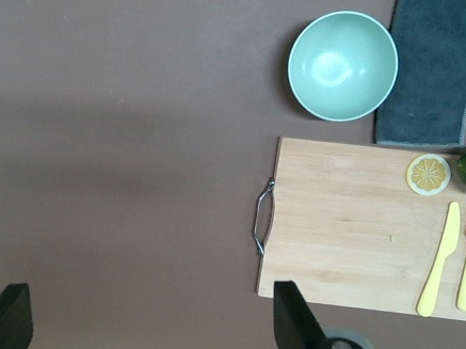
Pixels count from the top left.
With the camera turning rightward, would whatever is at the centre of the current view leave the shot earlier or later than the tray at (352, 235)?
earlier
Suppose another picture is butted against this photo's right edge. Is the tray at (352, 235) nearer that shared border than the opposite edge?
yes
